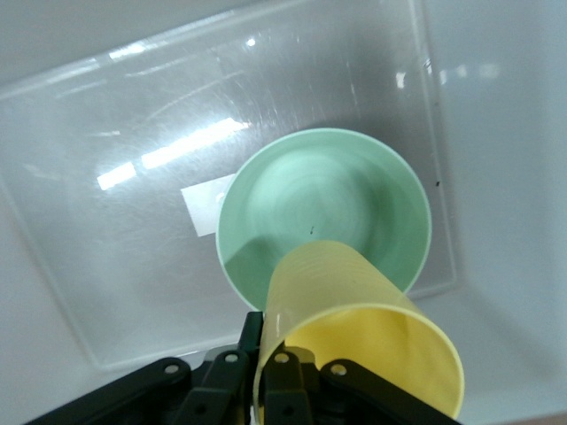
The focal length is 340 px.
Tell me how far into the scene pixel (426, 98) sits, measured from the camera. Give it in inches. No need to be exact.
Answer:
The camera is 8 in from pixel (426, 98).
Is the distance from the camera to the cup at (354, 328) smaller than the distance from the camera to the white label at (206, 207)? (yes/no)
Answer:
yes
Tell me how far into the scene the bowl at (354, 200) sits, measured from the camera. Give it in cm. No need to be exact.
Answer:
Close to 23 cm.
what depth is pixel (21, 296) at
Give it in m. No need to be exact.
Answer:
Somewhere near 0.24 m.
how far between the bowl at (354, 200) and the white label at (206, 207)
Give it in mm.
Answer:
Straight line: 101 mm.
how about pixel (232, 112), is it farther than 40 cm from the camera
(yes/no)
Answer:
no
